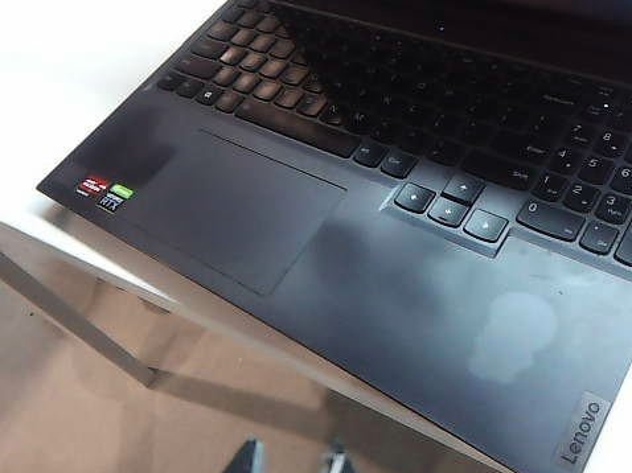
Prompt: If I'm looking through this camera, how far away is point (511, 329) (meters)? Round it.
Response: Depth: 0.27 m.

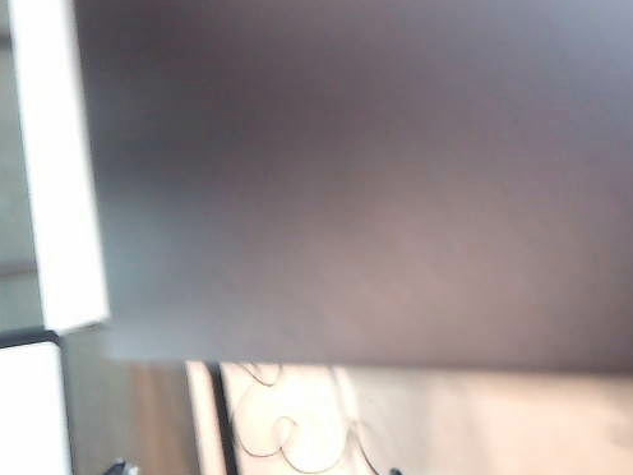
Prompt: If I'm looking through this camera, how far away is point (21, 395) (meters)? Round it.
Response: Depth: 0.90 m.

